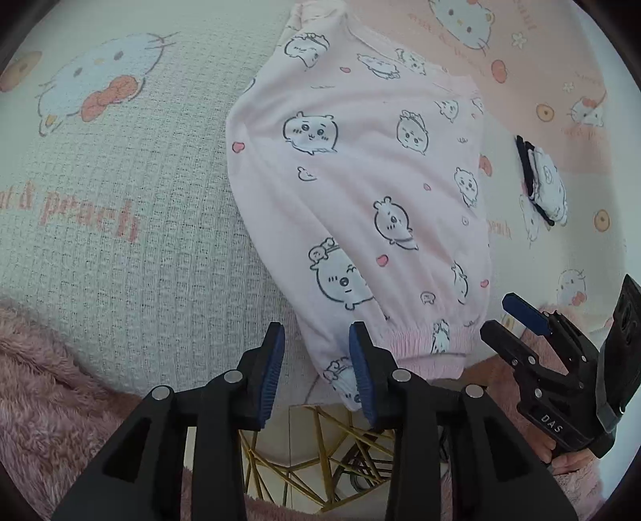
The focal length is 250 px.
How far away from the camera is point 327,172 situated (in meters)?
0.15

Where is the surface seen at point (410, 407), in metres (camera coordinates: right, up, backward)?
(0.028, -0.042, -0.061)

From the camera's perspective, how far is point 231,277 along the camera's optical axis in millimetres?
129

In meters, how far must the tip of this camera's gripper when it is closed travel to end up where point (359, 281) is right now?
0.04

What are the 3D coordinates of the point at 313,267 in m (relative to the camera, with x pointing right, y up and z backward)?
(-0.002, -0.001, -0.131)

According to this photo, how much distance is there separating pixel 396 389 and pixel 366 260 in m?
0.09

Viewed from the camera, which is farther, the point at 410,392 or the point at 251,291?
the point at 251,291

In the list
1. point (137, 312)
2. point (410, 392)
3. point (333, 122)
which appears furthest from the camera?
point (333, 122)

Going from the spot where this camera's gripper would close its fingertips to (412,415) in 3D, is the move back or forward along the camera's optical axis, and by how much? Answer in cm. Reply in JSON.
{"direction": "back", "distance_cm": 7.3}

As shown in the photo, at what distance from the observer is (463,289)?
0.19m

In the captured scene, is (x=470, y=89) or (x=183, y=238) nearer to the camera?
(x=183, y=238)

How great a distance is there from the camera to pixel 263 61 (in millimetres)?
136

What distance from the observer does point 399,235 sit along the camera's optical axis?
16.1 cm

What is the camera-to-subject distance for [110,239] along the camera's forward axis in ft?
0.33

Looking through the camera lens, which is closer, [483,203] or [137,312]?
[137,312]

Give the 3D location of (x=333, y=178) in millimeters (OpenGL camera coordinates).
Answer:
(10, 55, -147)

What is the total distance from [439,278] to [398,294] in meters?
0.05

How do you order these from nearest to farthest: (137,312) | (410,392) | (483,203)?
(410,392) < (137,312) < (483,203)

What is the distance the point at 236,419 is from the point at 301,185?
0.12m

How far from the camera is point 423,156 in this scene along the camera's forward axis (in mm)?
178

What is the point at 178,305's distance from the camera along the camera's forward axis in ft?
0.38

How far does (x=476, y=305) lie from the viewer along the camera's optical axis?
194 mm

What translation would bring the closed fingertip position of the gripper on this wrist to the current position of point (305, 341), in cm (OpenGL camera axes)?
(-0.6, -0.7, -0.1)

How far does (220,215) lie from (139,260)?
5.3 centimetres

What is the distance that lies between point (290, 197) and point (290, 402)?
123mm

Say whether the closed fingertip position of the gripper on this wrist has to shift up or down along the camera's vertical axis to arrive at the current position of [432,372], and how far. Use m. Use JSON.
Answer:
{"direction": "down", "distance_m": 0.051}

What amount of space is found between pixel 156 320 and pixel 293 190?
106mm
